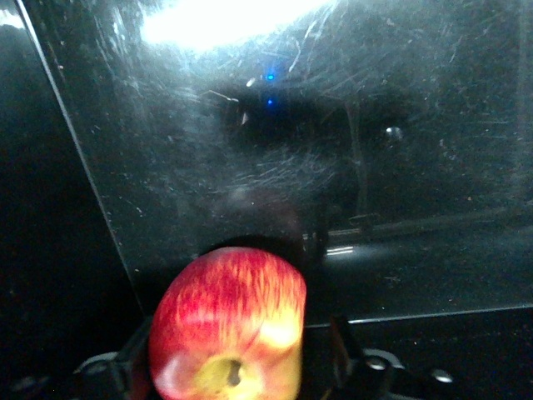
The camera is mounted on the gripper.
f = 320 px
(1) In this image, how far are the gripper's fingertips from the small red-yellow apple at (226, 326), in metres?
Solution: 0.045 m
